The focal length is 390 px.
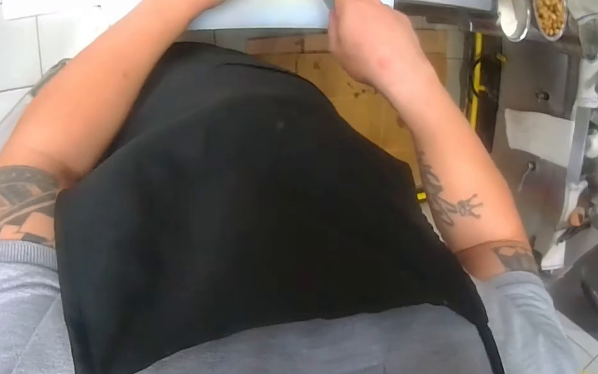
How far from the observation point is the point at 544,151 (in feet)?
3.86

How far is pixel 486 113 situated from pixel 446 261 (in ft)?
5.14

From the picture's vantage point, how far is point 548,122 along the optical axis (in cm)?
112.2

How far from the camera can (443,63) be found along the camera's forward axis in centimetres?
170.4

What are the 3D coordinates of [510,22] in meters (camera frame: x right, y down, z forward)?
(0.457, -0.329, 0.686)

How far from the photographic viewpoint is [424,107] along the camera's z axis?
35.3 cm

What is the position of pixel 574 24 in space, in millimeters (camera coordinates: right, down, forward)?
(730, -389, 760)

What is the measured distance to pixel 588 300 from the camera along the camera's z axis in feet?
3.33

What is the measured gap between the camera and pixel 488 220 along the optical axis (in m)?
0.37

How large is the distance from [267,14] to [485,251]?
37.2 centimetres

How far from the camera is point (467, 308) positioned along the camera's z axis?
216mm

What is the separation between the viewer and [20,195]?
8.22 inches

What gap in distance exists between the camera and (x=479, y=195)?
368mm

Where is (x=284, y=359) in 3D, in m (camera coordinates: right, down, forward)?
(-0.004, 0.079, 0.168)

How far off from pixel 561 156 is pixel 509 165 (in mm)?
250
